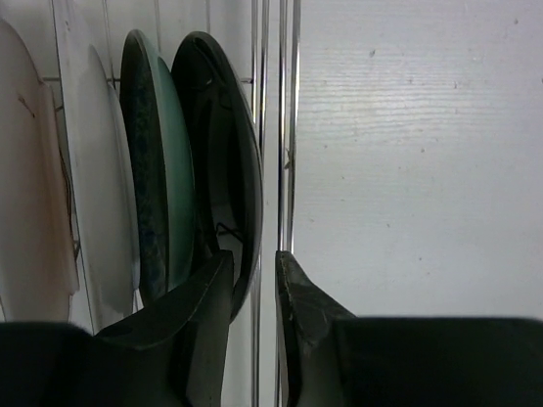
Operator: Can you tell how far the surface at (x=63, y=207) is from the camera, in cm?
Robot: roughly 14 centimetres
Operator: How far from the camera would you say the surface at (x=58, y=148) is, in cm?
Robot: roughly 14 centimetres
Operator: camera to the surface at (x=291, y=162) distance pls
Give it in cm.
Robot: roughly 28 centimetres
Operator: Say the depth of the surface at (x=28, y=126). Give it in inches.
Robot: roughly 5 inches
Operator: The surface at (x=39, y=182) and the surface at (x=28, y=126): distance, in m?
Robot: roughly 0.02 metres
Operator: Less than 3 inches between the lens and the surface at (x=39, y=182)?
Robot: no
